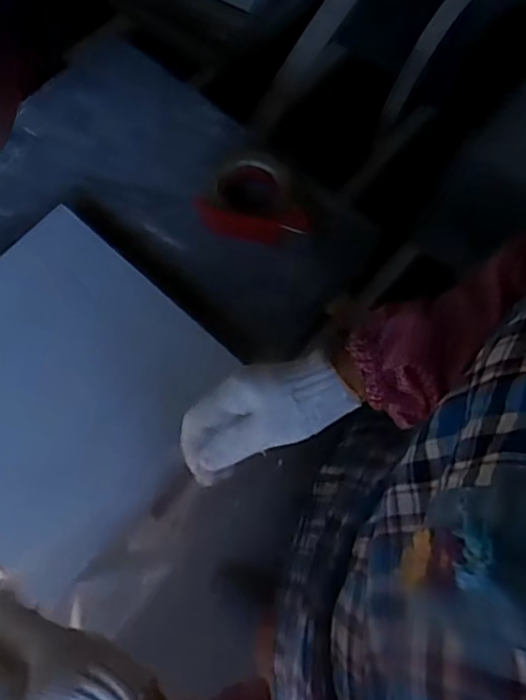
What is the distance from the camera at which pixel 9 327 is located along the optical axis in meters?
0.73

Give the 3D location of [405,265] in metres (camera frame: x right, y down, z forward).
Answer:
(0.280, -0.173, 1.192)

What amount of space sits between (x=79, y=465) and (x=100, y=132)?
446mm

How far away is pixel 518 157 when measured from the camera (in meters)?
1.10

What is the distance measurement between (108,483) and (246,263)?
325 millimetres

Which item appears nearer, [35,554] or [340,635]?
[340,635]

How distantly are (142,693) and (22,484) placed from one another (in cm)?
40.6

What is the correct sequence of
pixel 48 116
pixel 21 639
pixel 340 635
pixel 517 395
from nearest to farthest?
pixel 517 395
pixel 21 639
pixel 340 635
pixel 48 116

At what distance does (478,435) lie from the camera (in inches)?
10.73

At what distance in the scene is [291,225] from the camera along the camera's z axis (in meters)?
0.71

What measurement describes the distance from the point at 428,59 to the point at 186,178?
724 mm

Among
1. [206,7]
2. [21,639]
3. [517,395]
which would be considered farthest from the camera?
[206,7]

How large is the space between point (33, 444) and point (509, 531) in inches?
25.20

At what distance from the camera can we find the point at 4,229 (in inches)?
29.67

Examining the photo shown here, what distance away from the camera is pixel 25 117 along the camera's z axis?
0.80 m

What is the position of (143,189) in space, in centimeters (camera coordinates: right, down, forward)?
(-16.4, -22.2, 79.2)

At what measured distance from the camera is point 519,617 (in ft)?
0.69

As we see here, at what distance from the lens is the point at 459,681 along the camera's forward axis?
0.22 metres

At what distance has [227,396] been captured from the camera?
47.5 cm

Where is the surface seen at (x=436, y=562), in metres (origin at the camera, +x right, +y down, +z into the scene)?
(0.066, 0.079, 0.251)

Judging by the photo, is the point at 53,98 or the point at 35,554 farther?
the point at 53,98

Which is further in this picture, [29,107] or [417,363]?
[29,107]
